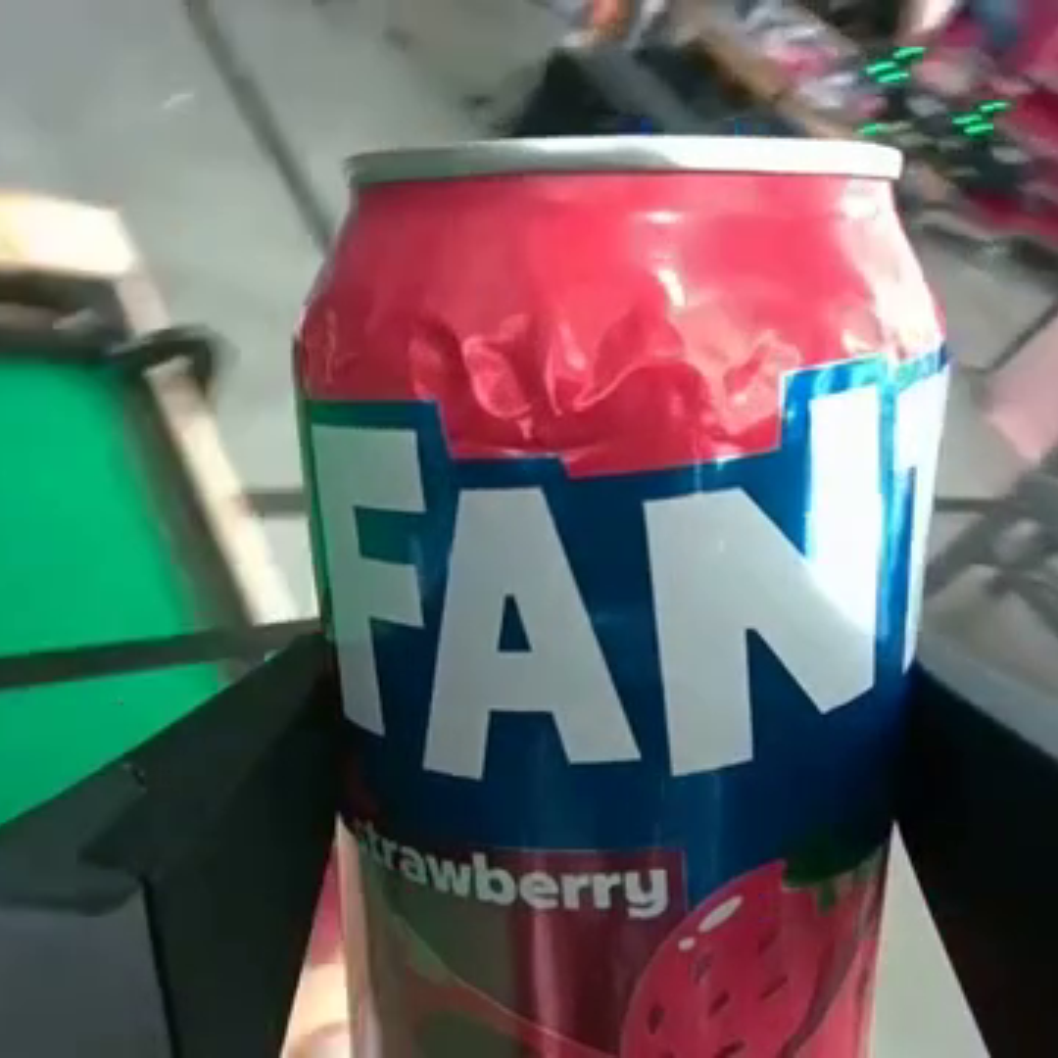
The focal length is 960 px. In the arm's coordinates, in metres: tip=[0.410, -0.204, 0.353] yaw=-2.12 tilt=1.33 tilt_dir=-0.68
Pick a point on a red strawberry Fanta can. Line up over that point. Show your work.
Red strawberry Fanta can: at (621, 559)
Where the gripper would land: (634, 685)
Offset right in the picture ≈ -0.019 m
Offset up in the picture ≈ -0.016 m (measured parallel to the ground, though from here the point appears above the landing spot)
Picture right, in the arm's axes = (cos(yaw), sin(yaw)) = (cos(-2.12), sin(-2.12)) = (-0.522, -0.853)
Picture up, in the arm's axes = (-sin(yaw), cos(yaw)) = (0.853, -0.522)
Move = offset right × picture right + offset up × picture up = -0.019 × (-0.522, -0.853) + (-0.016) × (0.853, -0.522) = (-0.004, 0.025) m
Goal = tip + move = (0.410, -0.204) + (-0.004, 0.025) = (0.406, -0.179) m
Distance to move = √((-0.004)² + 0.025²) = 0.025 m
Lined up before moving (within 0.02 m)? 0.025 ≥ 0.02, so no
